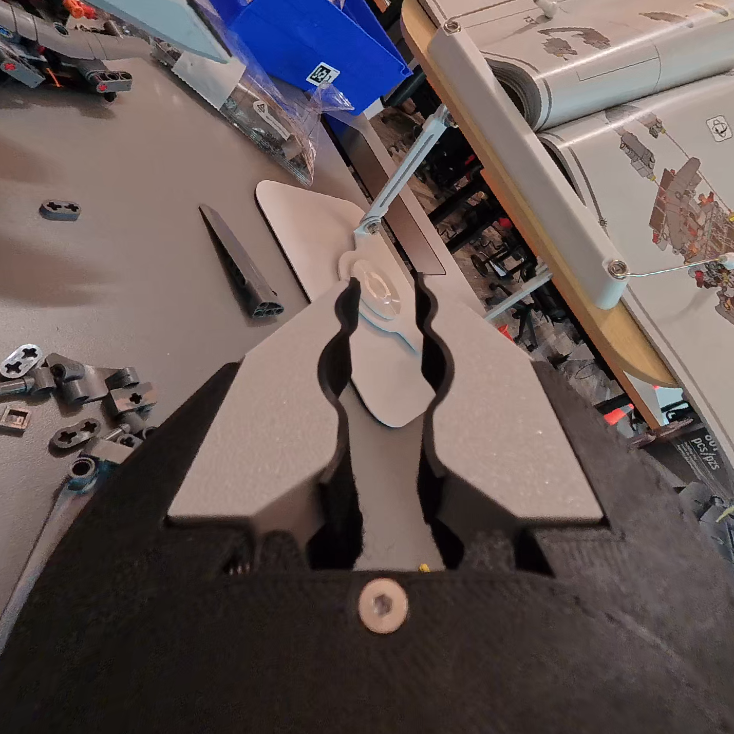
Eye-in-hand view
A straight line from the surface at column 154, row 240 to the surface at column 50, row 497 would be 5.4 in long.
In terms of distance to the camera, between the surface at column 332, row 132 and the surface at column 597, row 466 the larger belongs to the surface at column 332, row 132.
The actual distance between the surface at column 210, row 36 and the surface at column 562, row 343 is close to 194.1 in.
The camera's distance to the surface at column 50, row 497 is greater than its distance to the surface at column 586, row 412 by 2.8 in.
